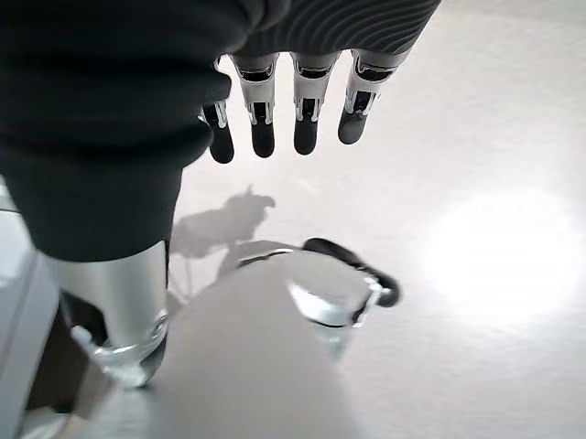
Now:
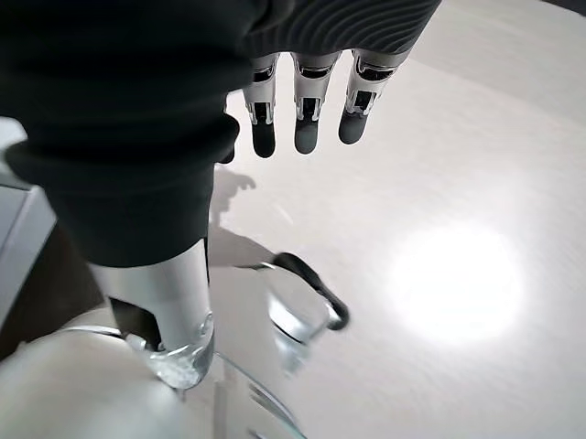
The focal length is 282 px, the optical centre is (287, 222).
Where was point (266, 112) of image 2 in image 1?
on the gripper
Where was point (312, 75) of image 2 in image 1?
on the gripper
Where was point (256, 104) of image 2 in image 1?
on the gripper
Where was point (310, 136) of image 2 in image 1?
on the gripper
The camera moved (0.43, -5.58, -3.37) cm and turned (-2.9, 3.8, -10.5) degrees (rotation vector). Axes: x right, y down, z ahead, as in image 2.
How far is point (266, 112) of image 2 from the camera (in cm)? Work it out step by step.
Same point in image 1: it moves with the camera, so can't triangulate
Depth by eye ≈ 13.7 cm
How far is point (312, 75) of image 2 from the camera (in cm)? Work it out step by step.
Same point in image 1: it moves with the camera, so can't triangulate
Depth by eye ≈ 12.2 cm
